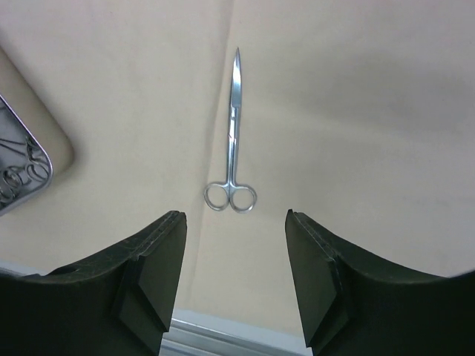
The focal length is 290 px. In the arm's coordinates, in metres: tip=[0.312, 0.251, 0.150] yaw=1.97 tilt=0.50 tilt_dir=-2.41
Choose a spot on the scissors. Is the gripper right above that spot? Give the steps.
Scissors: at (231, 147)
Going straight down, the gripper lands at: (258, 140)
Offset right in the picture ≈ -0.025 m
Offset up in the picture ≈ -0.009 m
Picture right, in the arm's axes = (cos(yaw), sin(yaw)) = (cos(1.97), sin(1.97)) = (-0.389, 0.921)
Picture up, in the arm's axes = (-sin(yaw), cos(yaw)) = (-0.921, -0.389)
Move = offset right × picture right + offset up × picture up = -0.025 × (-0.389, 0.921) + (-0.009) × (-0.921, -0.389) = (0.018, -0.020) m
New position = tip + move = (0.312, 0.251) + (0.018, -0.020) = (0.330, 0.231) m
Length of the move = √(0.018² + (-0.020)²) = 0.027 m
Lined up (within 0.02 m)? 0.027 ≥ 0.02, so no
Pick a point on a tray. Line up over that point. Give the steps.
Tray: at (22, 174)
Going straight down, the gripper lands at: (258, 140)
Offset right in the picture ≈ -0.273 m
Offset up in the picture ≈ -0.055 m
Picture right, in the arm's axes = (cos(yaw), sin(yaw)) = (cos(1.97), sin(1.97)) = (-0.389, 0.921)
Picture up, in the arm's axes = (-sin(yaw), cos(yaw)) = (-0.921, -0.389)
Move = offset right × picture right + offset up × picture up = -0.273 × (-0.389, 0.921) + (-0.055) × (-0.921, -0.389) = (0.157, -0.230) m
New position = tip + move = (0.312, 0.251) + (0.157, -0.230) = (0.469, 0.021) m
Length of the move = √(0.157² + (-0.230)²) = 0.278 m
Already lined up (within 0.02 m)? 0.278 ≥ 0.02, so no
